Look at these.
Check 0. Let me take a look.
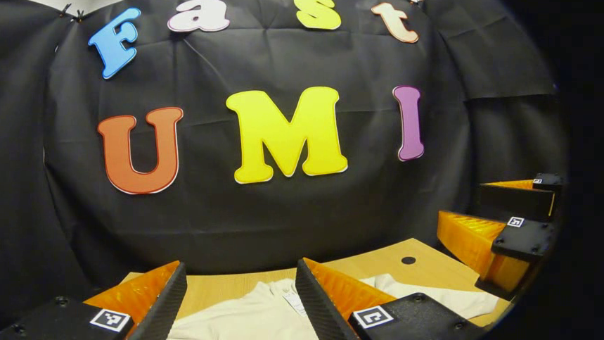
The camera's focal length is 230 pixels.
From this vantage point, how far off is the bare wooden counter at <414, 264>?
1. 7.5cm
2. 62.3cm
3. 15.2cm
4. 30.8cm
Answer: 2.
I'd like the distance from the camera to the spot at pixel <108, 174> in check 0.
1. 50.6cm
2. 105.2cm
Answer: 1.
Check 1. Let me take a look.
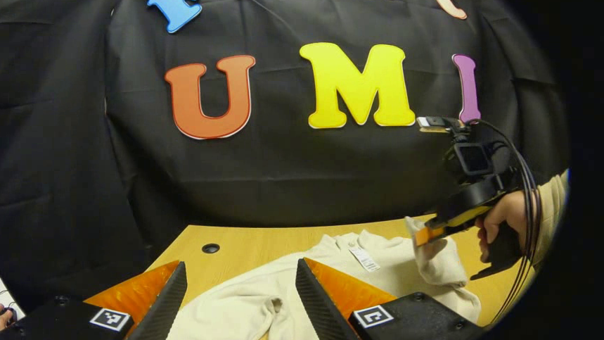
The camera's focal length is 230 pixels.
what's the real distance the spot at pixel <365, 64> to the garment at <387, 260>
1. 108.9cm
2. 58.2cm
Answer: 2.
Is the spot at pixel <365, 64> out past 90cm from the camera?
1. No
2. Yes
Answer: 1.
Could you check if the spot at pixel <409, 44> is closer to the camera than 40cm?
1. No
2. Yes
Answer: 1.
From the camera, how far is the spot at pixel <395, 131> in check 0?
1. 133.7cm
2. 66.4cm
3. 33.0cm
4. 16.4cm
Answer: 2.
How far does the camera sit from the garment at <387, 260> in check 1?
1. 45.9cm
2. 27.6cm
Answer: 1.
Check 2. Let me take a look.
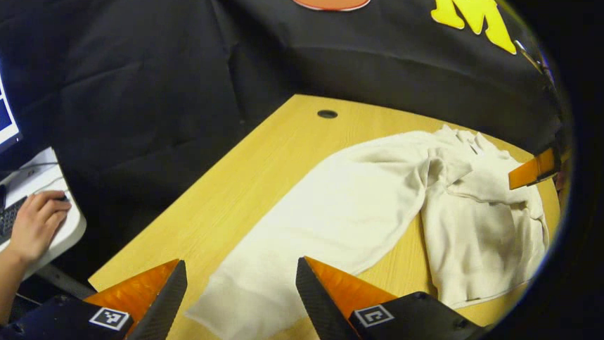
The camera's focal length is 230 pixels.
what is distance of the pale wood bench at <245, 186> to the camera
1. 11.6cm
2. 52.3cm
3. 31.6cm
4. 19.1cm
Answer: 3.
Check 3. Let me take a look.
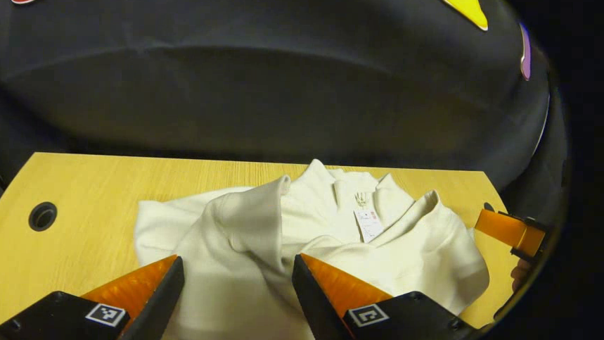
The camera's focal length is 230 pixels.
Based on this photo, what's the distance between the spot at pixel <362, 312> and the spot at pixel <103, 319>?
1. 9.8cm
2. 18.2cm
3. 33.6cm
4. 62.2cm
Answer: 1.
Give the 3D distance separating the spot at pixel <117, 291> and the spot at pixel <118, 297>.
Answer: 0.5cm
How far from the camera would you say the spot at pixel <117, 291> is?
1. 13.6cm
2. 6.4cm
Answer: 2.
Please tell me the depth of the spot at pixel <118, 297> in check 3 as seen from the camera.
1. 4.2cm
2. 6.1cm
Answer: 2.
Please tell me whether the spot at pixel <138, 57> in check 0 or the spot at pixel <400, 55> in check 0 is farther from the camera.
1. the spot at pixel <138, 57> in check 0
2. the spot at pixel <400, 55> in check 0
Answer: 2.
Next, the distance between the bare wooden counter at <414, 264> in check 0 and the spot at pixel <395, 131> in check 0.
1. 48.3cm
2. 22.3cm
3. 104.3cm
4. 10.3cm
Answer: 1.
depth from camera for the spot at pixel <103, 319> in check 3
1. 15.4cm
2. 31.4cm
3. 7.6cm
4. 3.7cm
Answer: 4.
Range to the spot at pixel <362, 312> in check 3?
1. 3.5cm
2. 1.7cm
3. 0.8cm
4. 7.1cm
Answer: 4.
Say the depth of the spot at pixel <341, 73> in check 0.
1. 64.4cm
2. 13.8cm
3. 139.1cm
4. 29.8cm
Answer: 1.
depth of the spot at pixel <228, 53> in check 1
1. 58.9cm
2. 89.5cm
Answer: 1.
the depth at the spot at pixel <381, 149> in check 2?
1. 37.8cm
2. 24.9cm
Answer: 1.
